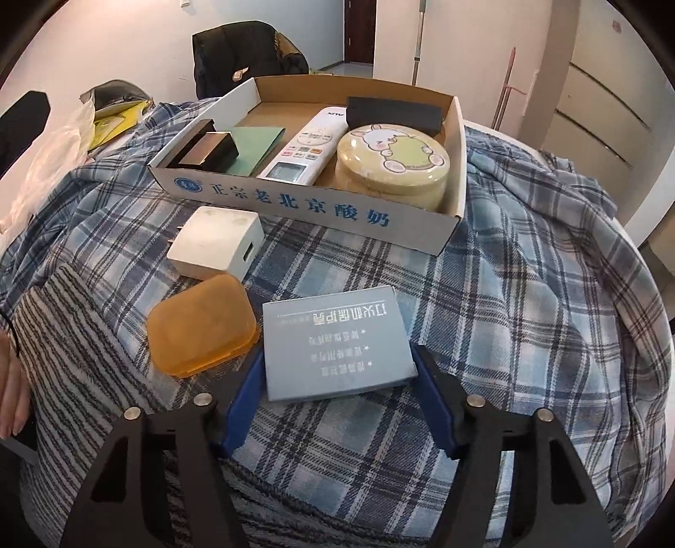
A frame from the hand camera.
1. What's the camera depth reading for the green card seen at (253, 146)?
0.205 meters
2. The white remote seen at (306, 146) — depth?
0.189 meters
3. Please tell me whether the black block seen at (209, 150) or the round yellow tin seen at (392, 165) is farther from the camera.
The black block
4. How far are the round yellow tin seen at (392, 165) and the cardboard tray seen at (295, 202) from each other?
0.062 meters
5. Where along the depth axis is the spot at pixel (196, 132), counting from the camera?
0.177 meters
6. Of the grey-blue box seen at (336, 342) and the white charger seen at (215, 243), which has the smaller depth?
The grey-blue box
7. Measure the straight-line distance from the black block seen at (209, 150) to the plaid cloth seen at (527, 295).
0.251 meters
